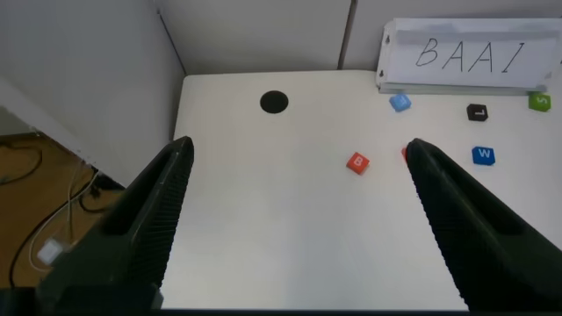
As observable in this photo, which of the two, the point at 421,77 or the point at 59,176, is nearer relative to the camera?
the point at 421,77

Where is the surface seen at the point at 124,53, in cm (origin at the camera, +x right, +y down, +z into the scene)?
(-22.0, -15.2, 40.9)

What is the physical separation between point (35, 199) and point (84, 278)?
5.336 ft

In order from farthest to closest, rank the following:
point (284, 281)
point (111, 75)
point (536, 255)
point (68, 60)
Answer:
point (284, 281)
point (111, 75)
point (68, 60)
point (536, 255)

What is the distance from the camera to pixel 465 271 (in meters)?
0.083

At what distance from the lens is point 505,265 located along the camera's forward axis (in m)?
0.069

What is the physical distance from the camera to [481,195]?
87 mm

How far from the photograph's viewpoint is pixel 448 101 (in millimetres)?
575

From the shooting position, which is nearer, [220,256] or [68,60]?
[68,60]

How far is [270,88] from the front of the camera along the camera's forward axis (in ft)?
1.983

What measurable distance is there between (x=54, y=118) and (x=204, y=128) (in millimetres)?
301

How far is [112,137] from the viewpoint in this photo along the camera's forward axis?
14.76 inches

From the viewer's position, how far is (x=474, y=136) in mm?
540

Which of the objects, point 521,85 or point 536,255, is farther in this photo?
point 521,85

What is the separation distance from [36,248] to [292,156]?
129.2cm

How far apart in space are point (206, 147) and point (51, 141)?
4.326 ft

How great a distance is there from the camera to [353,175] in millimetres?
514

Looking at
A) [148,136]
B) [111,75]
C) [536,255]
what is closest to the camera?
[536,255]

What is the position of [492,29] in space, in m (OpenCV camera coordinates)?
(0.395, -0.233, 0.512)

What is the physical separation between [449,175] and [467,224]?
0.020 metres

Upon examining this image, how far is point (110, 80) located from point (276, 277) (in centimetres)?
37.1

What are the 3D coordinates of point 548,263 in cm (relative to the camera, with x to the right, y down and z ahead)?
(6.5, 2.5, 6.7)

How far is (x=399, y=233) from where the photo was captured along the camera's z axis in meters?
0.467
